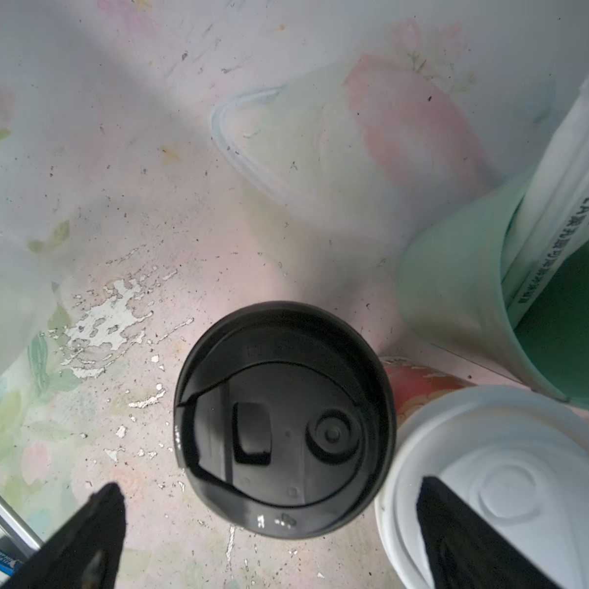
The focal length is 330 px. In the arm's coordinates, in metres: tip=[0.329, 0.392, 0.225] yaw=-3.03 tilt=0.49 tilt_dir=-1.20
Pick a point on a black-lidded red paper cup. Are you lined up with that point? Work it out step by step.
Black-lidded red paper cup: at (283, 417)
Going straight down, the gripper lands at: (273, 457)
Gap right in the picture ~ 0.004 m
Gap up in the picture ~ 0.014 m
Picture right, in the arm's axes = (cos(yaw), sin(yaw)) = (cos(-3.03), sin(-3.03)) = (-0.994, -0.111)
Picture up, in the arm's axes = (-sin(yaw), cos(yaw)) = (0.111, -0.994)
Move = gap right * picture right + gap up * picture up = 0.004 * (-0.994, -0.111) + 0.014 * (0.111, -0.994) = (-0.002, -0.014) m
Goal = tip + move = (0.329, 0.392) + (-0.002, -0.014) = (0.327, 0.378) m
Distance to move = sqrt((-0.002)**2 + (-0.014)**2) = 0.014 m
Lined up (within 0.02 m)? 0.014 < 0.02, so yes
